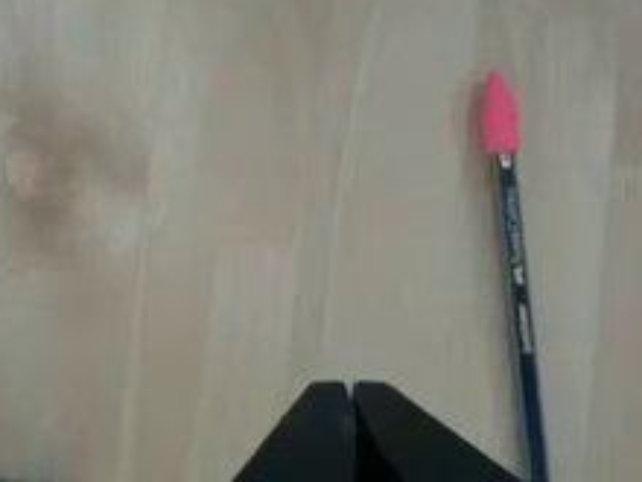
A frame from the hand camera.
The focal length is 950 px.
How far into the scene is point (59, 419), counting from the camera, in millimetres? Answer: About 262 millimetres
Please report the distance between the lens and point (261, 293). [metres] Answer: About 0.277 metres
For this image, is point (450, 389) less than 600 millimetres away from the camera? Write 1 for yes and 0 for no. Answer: 1
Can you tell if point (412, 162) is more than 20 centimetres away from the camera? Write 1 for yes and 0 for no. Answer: 1
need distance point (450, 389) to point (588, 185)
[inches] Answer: About 3.0 inches
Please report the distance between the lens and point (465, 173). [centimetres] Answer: About 29.3 centimetres
